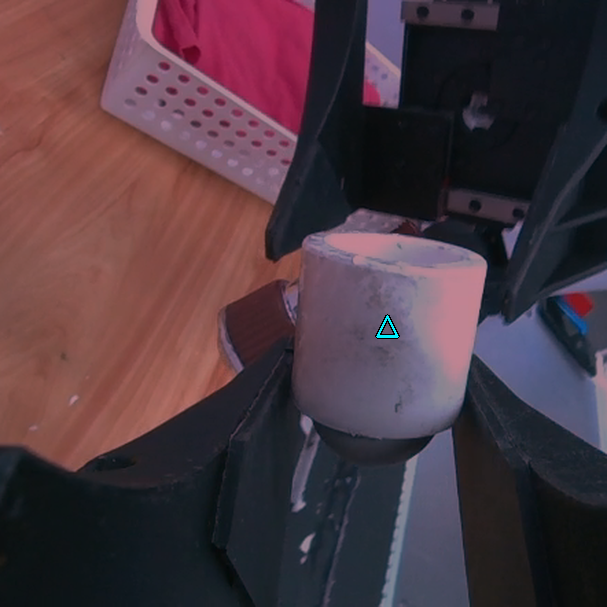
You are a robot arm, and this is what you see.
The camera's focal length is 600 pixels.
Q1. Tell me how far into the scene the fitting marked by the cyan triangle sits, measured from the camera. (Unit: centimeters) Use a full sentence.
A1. Along the camera's viewing axis, the fitting marked by the cyan triangle is 9.6 centimeters out.

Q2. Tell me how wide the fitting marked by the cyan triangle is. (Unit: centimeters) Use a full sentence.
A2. Edge to edge, the fitting marked by the cyan triangle spans 3.2 centimeters.

